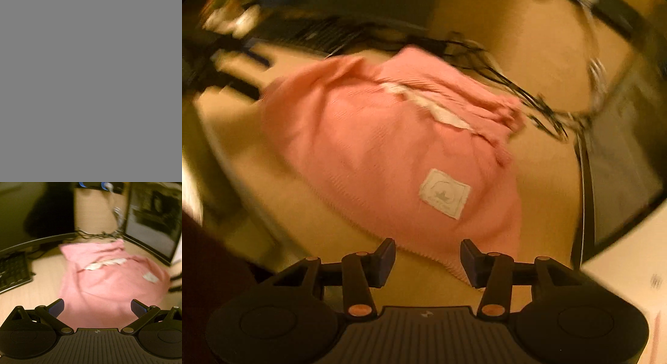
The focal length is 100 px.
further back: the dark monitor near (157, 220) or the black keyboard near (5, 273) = dark monitor
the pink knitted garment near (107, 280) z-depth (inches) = 12.9
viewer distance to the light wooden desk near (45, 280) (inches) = 12.7
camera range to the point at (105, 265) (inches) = 14.2
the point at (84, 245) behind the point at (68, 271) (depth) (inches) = 2.4
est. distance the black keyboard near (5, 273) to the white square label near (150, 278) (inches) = 20.5
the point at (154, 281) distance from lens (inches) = 13.0
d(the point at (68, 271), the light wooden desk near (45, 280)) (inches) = 3.4
